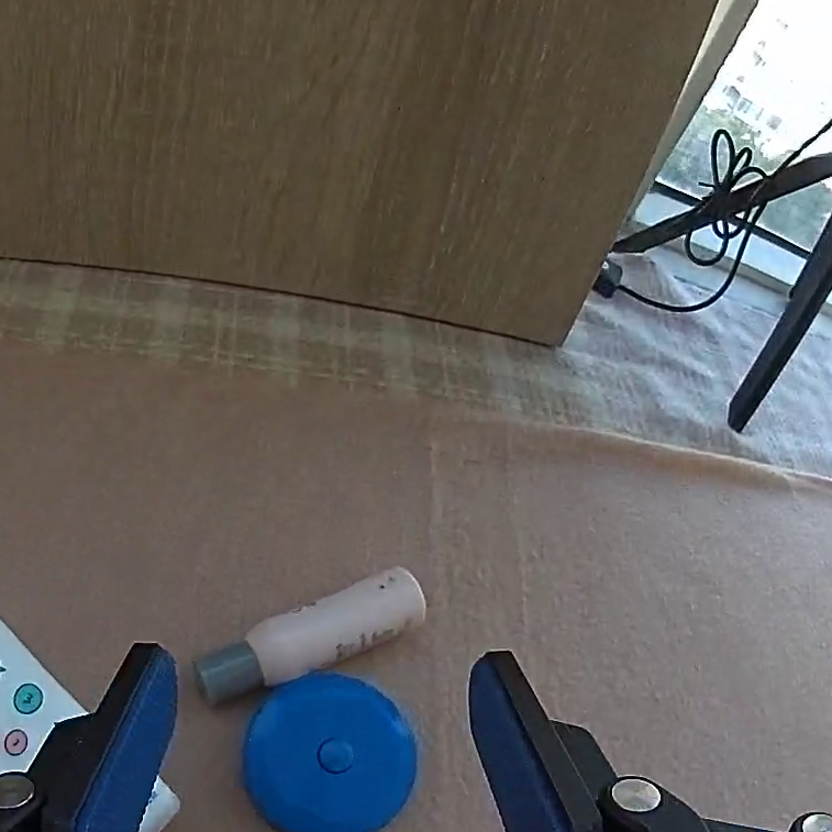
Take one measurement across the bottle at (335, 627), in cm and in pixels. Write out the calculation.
True size ≈ 7.1 cm
Edges: (198, 685), (422, 592)
Size in pixels = sqrt((422 - 198)^2 + (685 - 592)^2) = 243 px
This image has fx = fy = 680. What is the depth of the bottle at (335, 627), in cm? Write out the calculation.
Depth = focal length * true size / size in pixels = 680 * 7.1 / 243 = 19.9 cm
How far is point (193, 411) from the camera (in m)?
0.237
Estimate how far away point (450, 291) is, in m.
0.276
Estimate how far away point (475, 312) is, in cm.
28.5
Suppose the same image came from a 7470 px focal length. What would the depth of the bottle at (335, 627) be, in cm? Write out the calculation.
Depth = focal length * true size / size in pixels = 7470 * 7.1 / 243 = 218.3 cm
